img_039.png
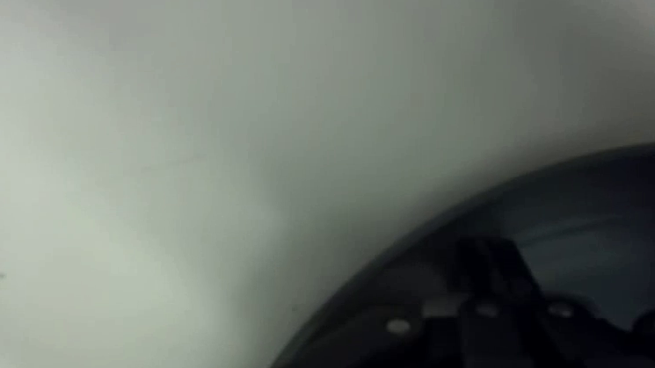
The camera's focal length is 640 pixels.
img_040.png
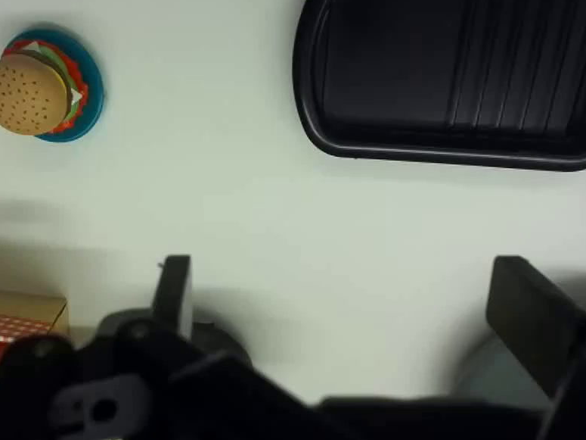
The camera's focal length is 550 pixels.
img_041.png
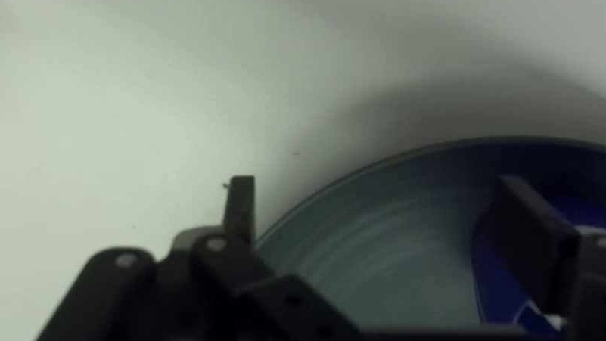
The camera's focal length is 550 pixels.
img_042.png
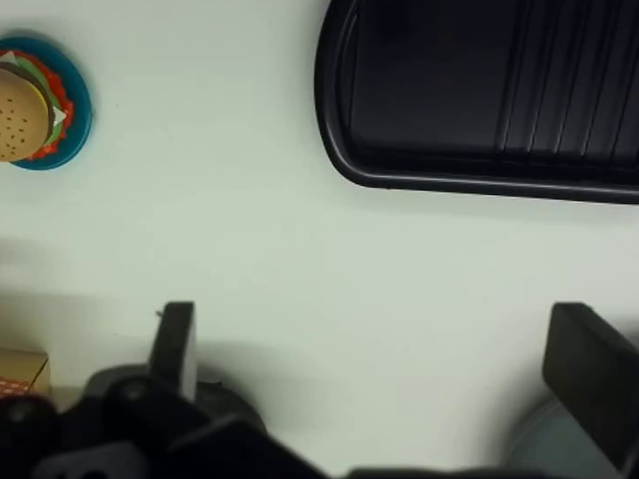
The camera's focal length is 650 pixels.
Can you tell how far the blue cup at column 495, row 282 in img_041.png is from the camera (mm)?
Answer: In camera coordinates, the blue cup at column 495, row 282 in img_041.png has a depth of 225 millimetres.
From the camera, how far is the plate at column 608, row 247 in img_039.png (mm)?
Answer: The picture puts the plate at column 608, row 247 in img_039.png at a depth of 176 millimetres.
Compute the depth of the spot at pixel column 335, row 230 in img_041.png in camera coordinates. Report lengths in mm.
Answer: The spot at pixel column 335, row 230 in img_041.png appears at a camera distance of 243 millimetres.
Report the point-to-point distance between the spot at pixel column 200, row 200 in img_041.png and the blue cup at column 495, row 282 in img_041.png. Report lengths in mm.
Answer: The distance of the spot at pixel column 200, row 200 in img_041.png from the blue cup at column 495, row 282 in img_041.png is about 127 millimetres.
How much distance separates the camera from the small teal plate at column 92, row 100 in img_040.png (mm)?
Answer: The small teal plate at column 92, row 100 in img_040.png sits 471 millimetres from the camera.
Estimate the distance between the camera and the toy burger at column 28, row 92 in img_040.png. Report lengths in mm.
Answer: The distance from the camera to the toy burger at column 28, row 92 in img_040.png is 417 millimetres.
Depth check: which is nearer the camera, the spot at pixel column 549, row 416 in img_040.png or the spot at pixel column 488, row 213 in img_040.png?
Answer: From the camera's viewpoint, the closer of the spot at pixel column 549, row 416 in img_040.png and the spot at pixel column 488, row 213 in img_040.png is the spot at pixel column 549, row 416 in img_040.png.
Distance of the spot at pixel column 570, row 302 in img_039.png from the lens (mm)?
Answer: The distance between the lens and the spot at pixel column 570, row 302 in img_039.png is 126 millimetres.
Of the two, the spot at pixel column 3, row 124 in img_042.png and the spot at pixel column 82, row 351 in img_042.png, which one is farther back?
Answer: Checking the spot at pixel column 3, row 124 in img_042.png against the spot at pixel column 82, row 351 in img_042.png, the farther from the camera turns out to be the spot at pixel column 82, row 351 in img_042.png.
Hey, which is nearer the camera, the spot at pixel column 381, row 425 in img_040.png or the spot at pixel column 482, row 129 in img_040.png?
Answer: In the depth comparison of the spot at pixel column 381, row 425 in img_040.png and the spot at pixel column 482, row 129 in img_040.png, the closer one is the spot at pixel column 381, row 425 in img_040.png.
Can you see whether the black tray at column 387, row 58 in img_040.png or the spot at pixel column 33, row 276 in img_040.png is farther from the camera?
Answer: Comparing how far the black tray at column 387, row 58 in img_040.png and the spot at pixel column 33, row 276 in img_040.png are from the camera, the farther is the spot at pixel column 33, row 276 in img_040.png.
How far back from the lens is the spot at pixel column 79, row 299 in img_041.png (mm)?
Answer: In camera coordinates, the spot at pixel column 79, row 299 in img_041.png has a depth of 101 millimetres.
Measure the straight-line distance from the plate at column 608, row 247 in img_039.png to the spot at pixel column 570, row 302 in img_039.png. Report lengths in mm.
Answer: Going straight from the plate at column 608, row 247 in img_039.png to the spot at pixel column 570, row 302 in img_039.png covers 58 millimetres.
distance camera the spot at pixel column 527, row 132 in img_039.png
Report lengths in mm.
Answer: The camera sees the spot at pixel column 527, row 132 in img_039.png at a depth of 173 millimetres.
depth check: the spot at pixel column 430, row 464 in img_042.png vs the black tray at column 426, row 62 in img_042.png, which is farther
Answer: Between the black tray at column 426, row 62 in img_042.png and the spot at pixel column 430, row 464 in img_042.png, the one that lies farther from the camera is the spot at pixel column 430, row 464 in img_042.png.
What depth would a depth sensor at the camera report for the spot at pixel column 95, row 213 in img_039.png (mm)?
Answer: The camera is separated from the spot at pixel column 95, row 213 in img_039.png by 169 millimetres.
